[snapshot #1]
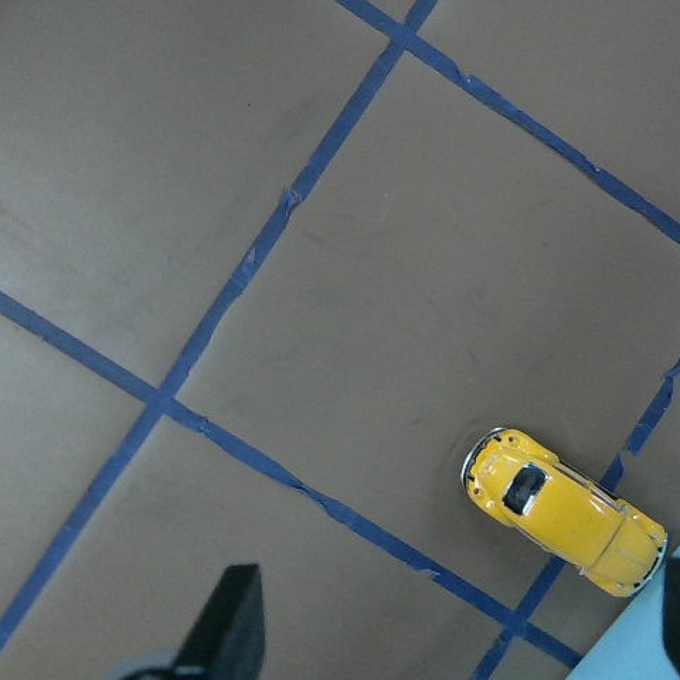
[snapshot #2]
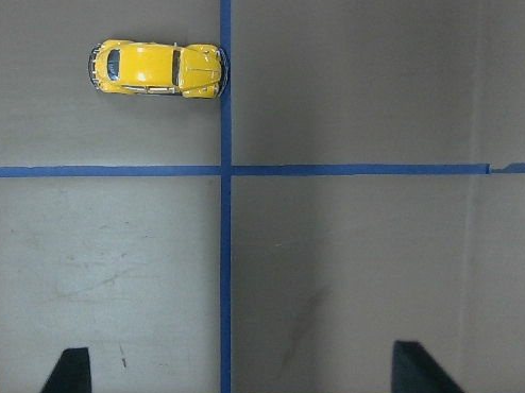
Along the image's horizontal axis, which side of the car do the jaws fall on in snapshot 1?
left
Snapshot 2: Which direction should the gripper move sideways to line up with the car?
left
